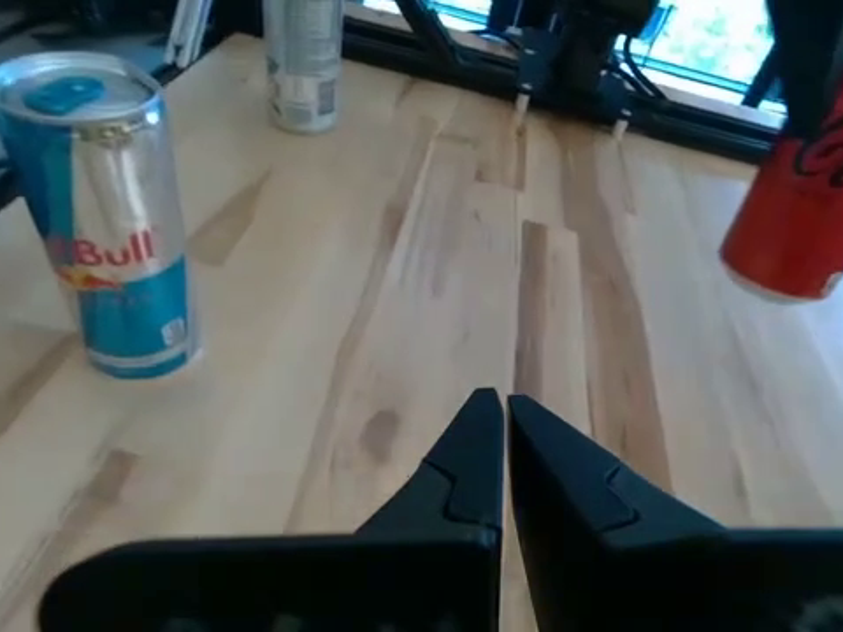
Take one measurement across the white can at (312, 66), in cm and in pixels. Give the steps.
Actual size ≈ 5.4 cm
Edges: (267, 66), (339, 66)
Size in pixels = 339 - 267 = 72 px
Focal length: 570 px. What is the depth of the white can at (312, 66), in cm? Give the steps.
Depth = focal length × actual size / size in pixels = 570 × 5.4 / 72 = 42.8 cm
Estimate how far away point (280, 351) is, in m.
0.30
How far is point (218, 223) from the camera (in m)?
0.37
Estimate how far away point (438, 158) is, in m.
0.49
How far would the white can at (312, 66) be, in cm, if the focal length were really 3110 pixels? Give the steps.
Depth = focal length × actual size / size in pixels = 3110 × 5.4 / 72 = 233.2 cm
